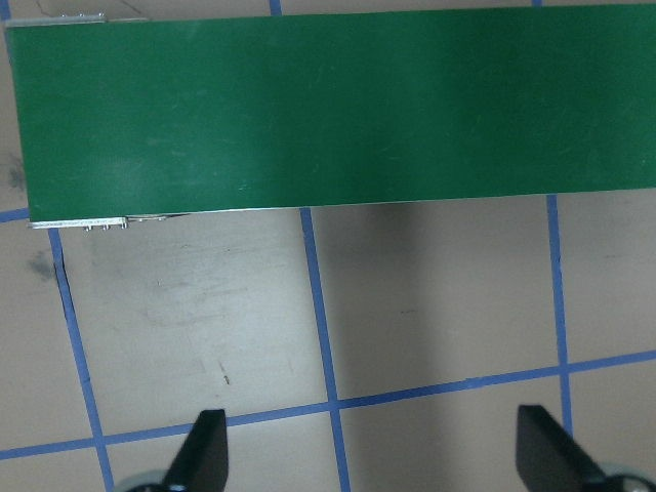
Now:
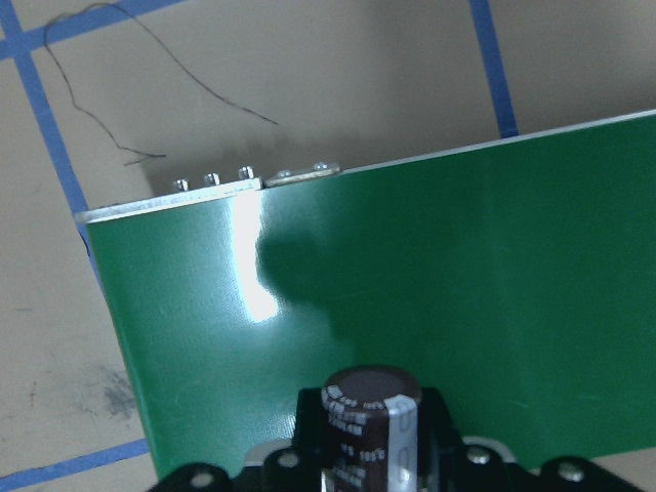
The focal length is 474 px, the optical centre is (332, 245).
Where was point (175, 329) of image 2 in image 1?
[48, 96]
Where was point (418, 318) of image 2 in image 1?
[186, 109]
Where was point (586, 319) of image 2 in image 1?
[279, 124]
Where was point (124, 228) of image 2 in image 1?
[28, 32]
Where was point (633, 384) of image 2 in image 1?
[304, 167]
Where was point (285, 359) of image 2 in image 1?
[108, 123]
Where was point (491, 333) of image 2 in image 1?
[226, 124]
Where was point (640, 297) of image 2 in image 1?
[309, 116]
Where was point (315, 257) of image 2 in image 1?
[131, 66]
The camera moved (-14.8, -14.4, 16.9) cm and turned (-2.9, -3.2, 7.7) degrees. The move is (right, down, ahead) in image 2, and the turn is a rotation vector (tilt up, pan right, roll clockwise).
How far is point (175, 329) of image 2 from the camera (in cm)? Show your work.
Same point in image 1: (48, 96)
Lens distortion: small
Corrected for the turn = (48, 96) rotated by (2.9, 3.2, -7.7) degrees = (60, 112)
Shift in y = 112 - 329 = -217 px
Pixels from centre = 112 - 245 = -133 px
Depth = (focal length * move down - pixels from centre * move ahead) / shift = (474 * (-14.4) - (-133) * 16.9) / (-217) = (-6825.6 - (-2247.7)) / (-217) = -4577.9 / (-217) = 21.1 cm
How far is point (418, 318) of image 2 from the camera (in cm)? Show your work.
Same point in image 1: (186, 109)
Lens distortion: small
Corrected for the turn = (186, 109) rotated by (2.9, 3.2, -7.7) degrees = (194, 104)
Shift in x = 194 - 418 = -224 px
Pixels from centre = 194 - 332 = -138 px
Depth = (focal length * move right - pixels from centre * move ahead) / shift = (474 * (-14.8) - (-138) * 16.9) / (-224) = (-7015.2 - (-2332.2)) / (-224) = -4683 / (-224) = 20.9 cm
